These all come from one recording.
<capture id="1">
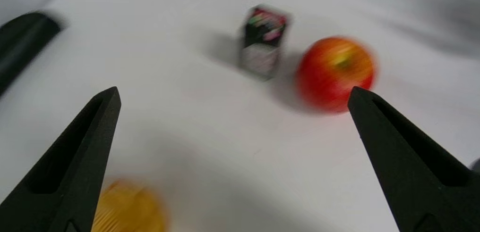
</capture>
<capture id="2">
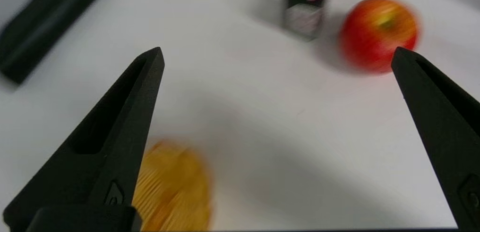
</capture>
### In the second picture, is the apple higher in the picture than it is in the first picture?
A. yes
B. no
A

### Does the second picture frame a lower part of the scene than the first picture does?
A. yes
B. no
A

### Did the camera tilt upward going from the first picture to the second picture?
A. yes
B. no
B

